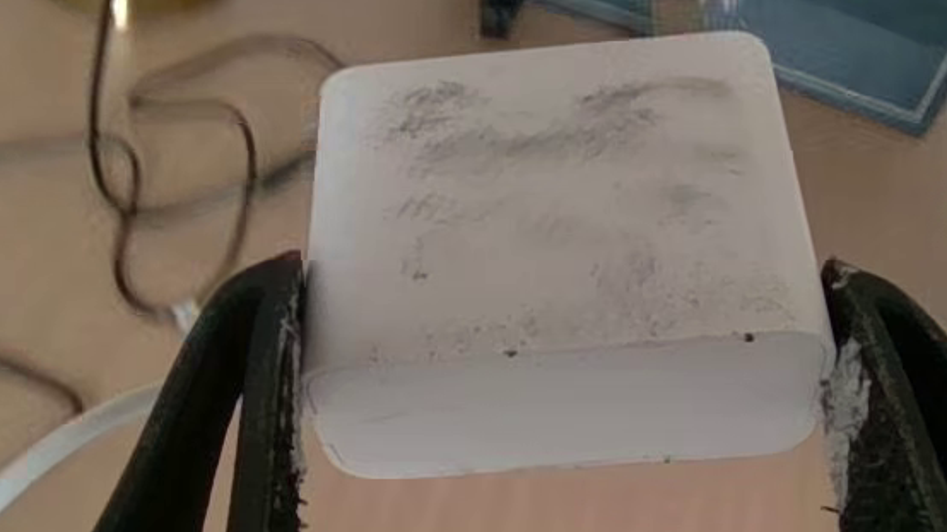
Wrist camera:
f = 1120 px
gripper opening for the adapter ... 5.7 cm.
